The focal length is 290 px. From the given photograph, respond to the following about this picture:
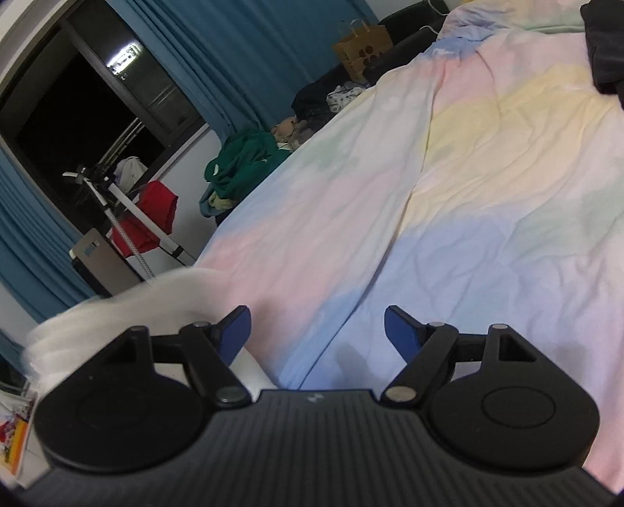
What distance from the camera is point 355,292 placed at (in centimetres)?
26.8

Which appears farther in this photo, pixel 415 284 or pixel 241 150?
pixel 241 150

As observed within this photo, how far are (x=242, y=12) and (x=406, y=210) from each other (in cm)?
188.0

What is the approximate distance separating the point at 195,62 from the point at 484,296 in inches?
72.04

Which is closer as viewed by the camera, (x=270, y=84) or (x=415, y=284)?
(x=415, y=284)

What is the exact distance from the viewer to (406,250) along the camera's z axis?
0.27 m

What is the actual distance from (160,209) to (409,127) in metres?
1.29

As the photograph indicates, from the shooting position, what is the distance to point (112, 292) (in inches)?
37.21

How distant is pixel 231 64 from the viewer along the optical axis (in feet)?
4.81

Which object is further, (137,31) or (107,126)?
(107,126)

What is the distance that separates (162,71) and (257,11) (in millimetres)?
734

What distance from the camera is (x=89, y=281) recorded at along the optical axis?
0.87 m

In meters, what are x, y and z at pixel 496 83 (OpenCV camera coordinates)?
(0.304, -0.279, 0.372)

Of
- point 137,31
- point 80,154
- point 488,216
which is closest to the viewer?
point 488,216

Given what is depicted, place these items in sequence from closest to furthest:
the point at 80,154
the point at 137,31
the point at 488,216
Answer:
the point at 488,216 → the point at 137,31 → the point at 80,154

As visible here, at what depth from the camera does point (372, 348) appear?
0.22m

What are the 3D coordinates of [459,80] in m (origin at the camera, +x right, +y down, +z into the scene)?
(0.271, -0.321, 0.448)

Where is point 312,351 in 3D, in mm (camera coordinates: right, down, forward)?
(-5, 95, 251)

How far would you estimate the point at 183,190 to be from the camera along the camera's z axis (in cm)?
168.3

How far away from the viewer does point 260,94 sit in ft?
5.28

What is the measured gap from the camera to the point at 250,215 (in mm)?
556

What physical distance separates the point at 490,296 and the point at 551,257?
0.208 ft

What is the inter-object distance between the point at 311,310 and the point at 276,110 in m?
1.69
